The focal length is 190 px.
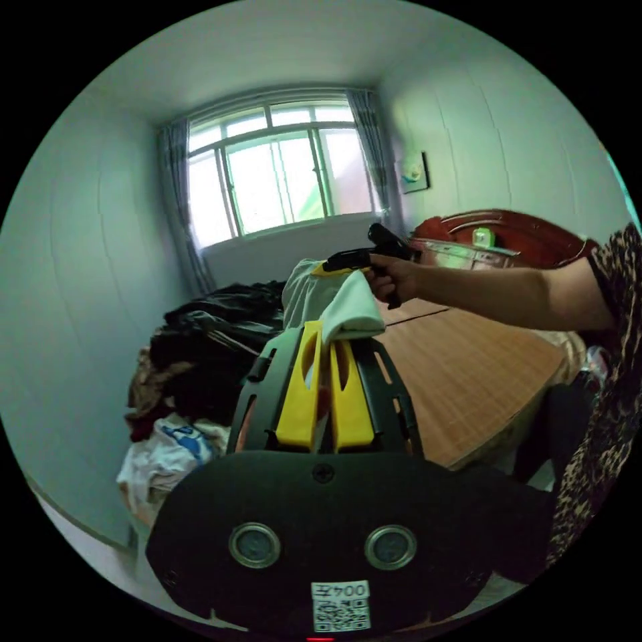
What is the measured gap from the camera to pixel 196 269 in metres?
2.520

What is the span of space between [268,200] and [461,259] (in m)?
2.885

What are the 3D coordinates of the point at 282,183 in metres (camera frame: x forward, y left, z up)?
(2.487, 0.678, 2.319)

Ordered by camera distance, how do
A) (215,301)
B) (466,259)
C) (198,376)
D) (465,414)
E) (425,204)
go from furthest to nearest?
(425,204)
(466,259)
(215,301)
(198,376)
(465,414)

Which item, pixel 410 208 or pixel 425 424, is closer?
pixel 425 424

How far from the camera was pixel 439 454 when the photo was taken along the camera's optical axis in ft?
1.619

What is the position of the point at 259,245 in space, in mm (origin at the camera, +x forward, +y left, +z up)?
(2696, 1026, 1288)

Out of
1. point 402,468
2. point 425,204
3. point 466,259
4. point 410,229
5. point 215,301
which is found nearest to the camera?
point 402,468

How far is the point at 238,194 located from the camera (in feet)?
7.950

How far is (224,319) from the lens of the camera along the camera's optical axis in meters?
0.975

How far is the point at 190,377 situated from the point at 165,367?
167 millimetres

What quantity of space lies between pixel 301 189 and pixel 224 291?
2.421m

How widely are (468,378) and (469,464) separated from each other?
0.431m

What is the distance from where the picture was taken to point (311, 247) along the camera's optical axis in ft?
9.303

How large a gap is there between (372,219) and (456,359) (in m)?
2.719

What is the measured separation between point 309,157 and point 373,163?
1.040 metres

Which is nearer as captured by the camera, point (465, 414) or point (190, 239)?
point (465, 414)

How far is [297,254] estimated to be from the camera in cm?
284.6

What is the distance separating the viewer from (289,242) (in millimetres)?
2757

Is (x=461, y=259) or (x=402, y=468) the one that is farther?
(x=461, y=259)

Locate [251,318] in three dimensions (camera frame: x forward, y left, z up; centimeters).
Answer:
(104.4, 42.1, 5.0)

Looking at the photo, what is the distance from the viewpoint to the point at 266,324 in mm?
1064

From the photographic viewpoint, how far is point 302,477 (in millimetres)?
44
